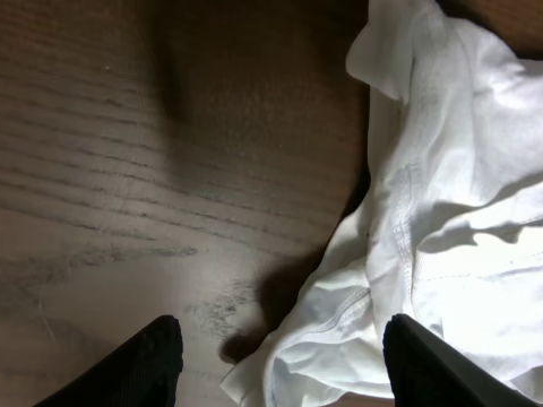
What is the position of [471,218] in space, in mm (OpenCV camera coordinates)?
(84, 6, 150)

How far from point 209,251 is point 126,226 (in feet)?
0.119

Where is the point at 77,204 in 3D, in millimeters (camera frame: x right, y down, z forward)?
(-76, 0, 147)

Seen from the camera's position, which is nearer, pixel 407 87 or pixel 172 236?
pixel 407 87

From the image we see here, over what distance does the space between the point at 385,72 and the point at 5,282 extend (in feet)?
0.568

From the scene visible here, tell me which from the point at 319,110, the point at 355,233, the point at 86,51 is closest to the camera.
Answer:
the point at 86,51

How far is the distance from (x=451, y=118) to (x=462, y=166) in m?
0.020

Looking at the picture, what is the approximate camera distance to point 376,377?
178 mm

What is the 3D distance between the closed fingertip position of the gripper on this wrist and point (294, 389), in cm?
10.4

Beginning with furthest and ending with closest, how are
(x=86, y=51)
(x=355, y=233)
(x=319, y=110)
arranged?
(x=355, y=233) > (x=319, y=110) > (x=86, y=51)

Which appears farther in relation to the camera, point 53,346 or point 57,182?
point 53,346

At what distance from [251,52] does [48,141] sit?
82 millimetres

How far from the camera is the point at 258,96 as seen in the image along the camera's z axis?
0.469 feet

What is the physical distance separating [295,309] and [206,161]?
0.079 meters

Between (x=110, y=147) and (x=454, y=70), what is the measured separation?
0.131 metres

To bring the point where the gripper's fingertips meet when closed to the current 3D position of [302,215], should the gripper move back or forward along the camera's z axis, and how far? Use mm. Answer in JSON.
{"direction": "forward", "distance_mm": 70}

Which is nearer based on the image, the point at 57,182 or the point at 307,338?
the point at 57,182

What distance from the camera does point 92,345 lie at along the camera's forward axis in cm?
17.2

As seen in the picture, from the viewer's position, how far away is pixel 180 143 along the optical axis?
145 mm

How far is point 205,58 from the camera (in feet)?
0.441

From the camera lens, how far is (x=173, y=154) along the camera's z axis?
0.478ft

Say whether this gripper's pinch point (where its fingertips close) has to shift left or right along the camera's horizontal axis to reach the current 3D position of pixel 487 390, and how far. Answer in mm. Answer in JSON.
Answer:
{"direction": "right", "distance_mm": 32}

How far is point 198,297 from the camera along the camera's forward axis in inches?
6.79

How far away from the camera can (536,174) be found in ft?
0.500

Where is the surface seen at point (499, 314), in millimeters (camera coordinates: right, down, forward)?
(111, 54, 173)

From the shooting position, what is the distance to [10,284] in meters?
0.155

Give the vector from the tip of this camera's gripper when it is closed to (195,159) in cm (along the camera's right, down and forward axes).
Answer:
(-3.3, -5.1, 5.3)
